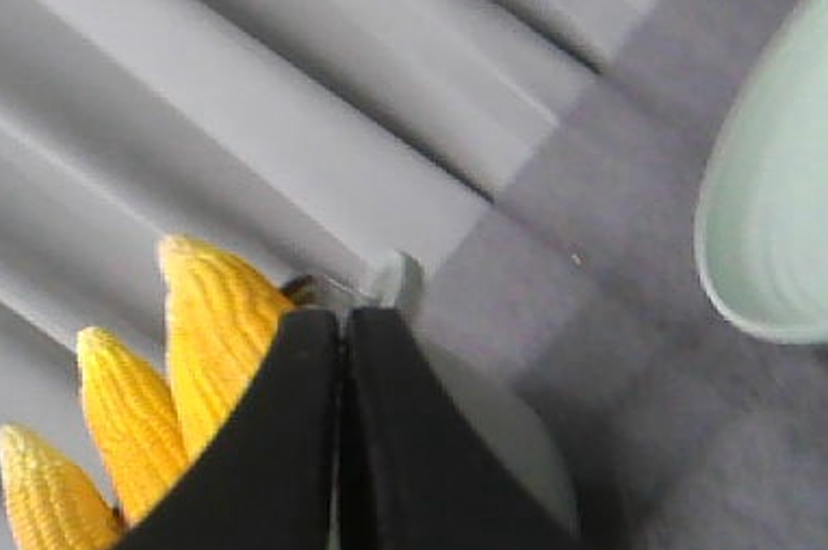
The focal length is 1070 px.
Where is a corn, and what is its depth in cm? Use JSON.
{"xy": [66, 527], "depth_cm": 47.3}
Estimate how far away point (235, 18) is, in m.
0.797
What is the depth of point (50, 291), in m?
0.875
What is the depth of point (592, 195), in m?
0.575
